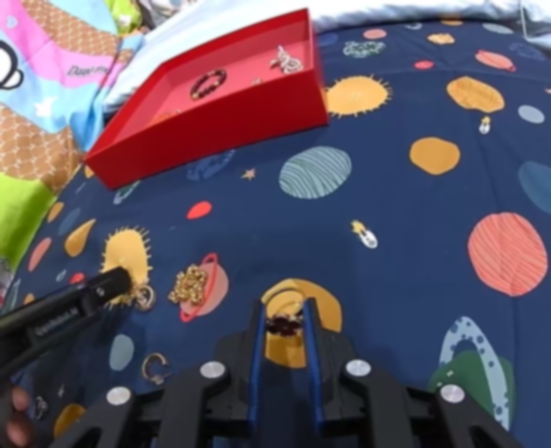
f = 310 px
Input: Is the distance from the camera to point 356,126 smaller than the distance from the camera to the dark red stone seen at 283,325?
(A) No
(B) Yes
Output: A
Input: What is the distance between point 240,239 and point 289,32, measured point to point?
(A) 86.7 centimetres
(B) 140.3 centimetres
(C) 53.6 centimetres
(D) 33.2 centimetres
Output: D
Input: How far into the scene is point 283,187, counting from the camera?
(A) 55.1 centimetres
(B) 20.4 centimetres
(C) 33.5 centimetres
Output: B
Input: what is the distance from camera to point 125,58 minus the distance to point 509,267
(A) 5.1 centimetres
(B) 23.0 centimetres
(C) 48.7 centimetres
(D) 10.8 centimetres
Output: C
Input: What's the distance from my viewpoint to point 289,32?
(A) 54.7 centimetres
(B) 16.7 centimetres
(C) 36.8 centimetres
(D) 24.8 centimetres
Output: C
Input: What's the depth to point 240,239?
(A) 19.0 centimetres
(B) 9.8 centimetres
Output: A
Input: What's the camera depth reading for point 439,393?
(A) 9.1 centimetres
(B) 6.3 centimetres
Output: B
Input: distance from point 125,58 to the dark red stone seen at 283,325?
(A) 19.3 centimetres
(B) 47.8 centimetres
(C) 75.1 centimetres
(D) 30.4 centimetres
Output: C
